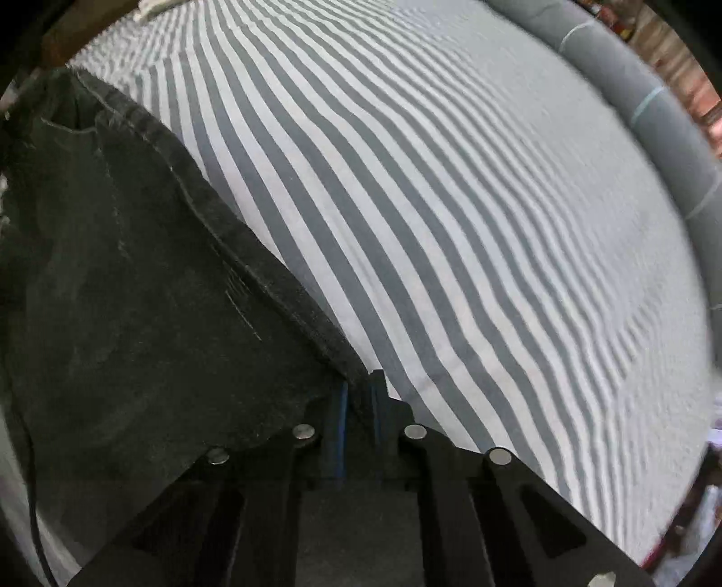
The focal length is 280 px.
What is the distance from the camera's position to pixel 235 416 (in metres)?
0.113

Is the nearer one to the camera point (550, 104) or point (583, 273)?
point (583, 273)

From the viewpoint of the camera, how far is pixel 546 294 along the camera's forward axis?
149 mm

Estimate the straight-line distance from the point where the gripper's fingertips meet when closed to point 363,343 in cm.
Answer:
1.9

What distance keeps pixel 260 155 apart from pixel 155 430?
16.4cm

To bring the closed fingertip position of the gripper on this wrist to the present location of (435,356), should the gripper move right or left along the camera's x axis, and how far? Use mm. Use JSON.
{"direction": "right", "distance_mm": 36}

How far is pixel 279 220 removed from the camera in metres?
0.134

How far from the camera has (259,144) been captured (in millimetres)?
141

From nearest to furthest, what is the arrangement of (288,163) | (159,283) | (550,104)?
(159,283), (288,163), (550,104)

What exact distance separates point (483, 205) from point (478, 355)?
0.300ft

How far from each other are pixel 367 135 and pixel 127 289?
168 mm

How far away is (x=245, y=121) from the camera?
0.143m

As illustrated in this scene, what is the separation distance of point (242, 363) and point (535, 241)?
188mm

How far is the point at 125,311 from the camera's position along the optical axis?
108 mm

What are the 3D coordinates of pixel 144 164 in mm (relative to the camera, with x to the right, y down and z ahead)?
(-136, -90, 117)

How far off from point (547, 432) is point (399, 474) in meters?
0.136

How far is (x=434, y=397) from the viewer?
0.130 metres

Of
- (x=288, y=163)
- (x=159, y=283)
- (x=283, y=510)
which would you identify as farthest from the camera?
(x=288, y=163)

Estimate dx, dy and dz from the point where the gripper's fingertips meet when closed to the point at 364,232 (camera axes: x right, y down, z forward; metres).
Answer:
(0.000, -0.075, 0.010)

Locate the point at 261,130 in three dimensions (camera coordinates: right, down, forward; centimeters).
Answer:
(-6.4, -11.3, 14.3)

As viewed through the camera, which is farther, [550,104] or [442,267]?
[550,104]

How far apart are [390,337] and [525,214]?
0.127m

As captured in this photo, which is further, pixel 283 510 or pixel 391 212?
pixel 391 212

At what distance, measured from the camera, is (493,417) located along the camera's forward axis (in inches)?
5.20

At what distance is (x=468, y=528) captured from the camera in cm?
4.1

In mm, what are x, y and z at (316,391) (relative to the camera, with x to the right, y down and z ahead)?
(-21, 38, 121)

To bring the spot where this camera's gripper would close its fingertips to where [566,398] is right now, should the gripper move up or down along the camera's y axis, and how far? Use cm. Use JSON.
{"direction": "down", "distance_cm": 2.4}
